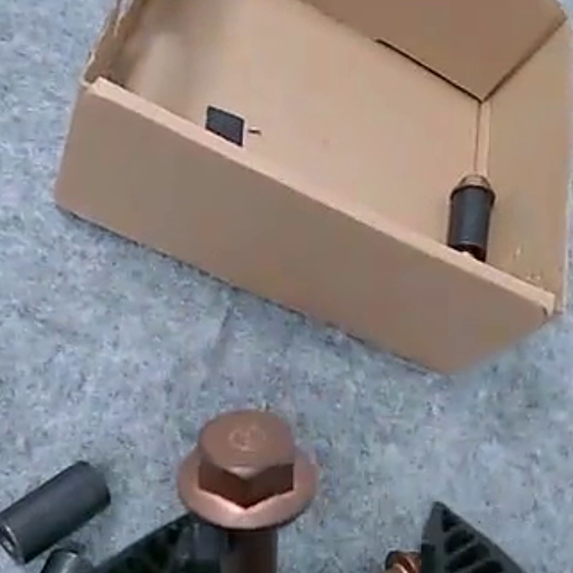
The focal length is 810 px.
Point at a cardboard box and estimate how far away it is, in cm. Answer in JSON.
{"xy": [375, 91], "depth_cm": 39.6}
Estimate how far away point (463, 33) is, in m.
0.397
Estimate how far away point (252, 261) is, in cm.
30.2
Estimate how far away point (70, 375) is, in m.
0.293
